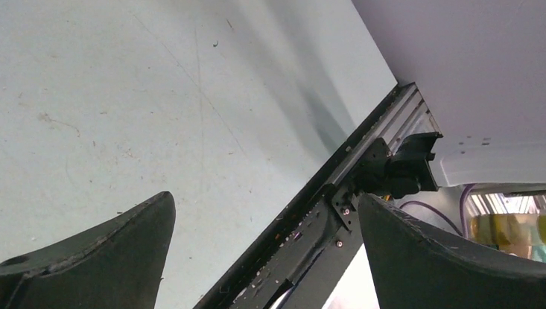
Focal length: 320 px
dist point (230, 185) to point (97, 228)? Use m. No need to be exact. Digits only.
=> 0.34
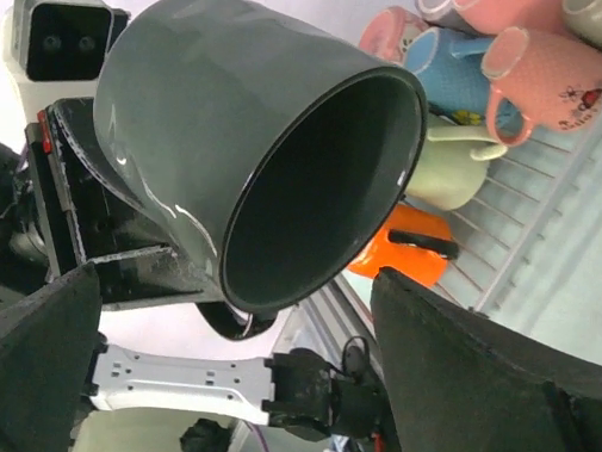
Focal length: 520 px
dist point (380, 35) to point (379, 101)? Use m. No need to be exact. Digits only.
=> 0.44
